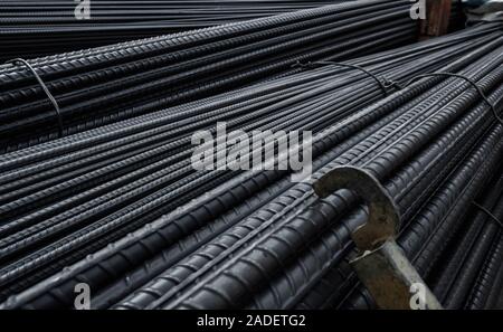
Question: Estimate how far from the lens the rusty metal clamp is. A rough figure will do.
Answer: 77 centimeters

